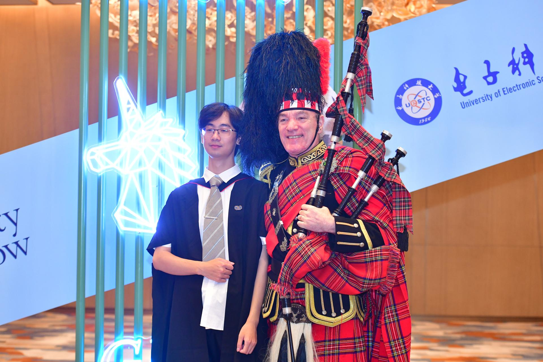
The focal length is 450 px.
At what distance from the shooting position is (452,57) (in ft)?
10.6

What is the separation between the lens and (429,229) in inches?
190

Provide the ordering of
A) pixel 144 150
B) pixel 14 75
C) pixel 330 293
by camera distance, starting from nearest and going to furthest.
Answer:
pixel 330 293 < pixel 144 150 < pixel 14 75

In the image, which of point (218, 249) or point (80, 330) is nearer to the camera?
point (218, 249)

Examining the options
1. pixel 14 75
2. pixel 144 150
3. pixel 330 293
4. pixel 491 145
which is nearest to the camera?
pixel 330 293

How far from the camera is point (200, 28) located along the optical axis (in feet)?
9.00

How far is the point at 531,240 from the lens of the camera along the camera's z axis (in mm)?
4785

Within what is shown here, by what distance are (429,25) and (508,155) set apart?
1143 millimetres

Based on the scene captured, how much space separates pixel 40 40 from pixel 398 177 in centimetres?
430

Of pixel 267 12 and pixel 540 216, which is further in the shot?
pixel 540 216

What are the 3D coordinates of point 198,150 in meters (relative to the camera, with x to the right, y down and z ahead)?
(-0.44, -0.18, 2.68)

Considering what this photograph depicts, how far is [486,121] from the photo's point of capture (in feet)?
11.0

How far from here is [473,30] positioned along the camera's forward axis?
10.6ft

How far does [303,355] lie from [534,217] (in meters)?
4.14

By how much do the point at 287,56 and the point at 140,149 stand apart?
3.84 ft

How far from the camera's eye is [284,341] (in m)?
1.71

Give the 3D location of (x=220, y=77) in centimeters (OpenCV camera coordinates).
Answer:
(-31, -63, 271)

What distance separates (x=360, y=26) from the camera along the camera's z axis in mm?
1831

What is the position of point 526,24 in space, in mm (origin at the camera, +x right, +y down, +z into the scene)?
(1802, -1104, 3152)

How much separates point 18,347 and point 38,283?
0.72 m

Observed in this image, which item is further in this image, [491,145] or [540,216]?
[540,216]

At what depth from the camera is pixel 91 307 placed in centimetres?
459

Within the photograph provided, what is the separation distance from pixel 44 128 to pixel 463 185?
14.7 feet
